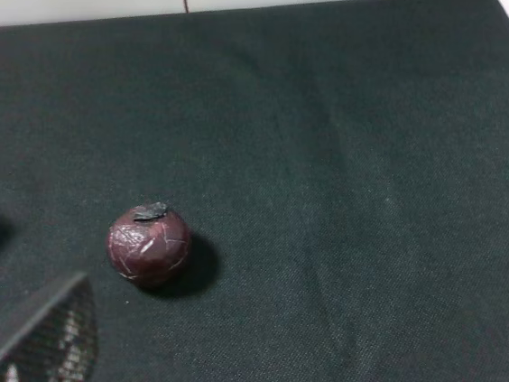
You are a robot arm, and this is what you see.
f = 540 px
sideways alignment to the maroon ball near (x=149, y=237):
4 inches to the left
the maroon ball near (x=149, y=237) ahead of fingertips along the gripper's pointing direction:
9 inches
